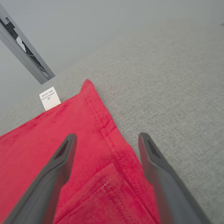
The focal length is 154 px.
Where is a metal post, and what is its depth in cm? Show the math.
Position in the image: (12, 40)
Opposite edges: (4, 43), (20, 29)
Span in the image = √((20 − 4)² + (43 − 29)²) = 21 px
Actual span ≈ 7.4 cm
Depth = focal length × actual span / span in the image = 154 × 7.4 / 21 = 54.3 cm
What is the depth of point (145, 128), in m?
0.15
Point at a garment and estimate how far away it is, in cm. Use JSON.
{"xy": [37, 149], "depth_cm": 18.3}
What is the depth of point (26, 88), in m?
0.63
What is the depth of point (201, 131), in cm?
12.8
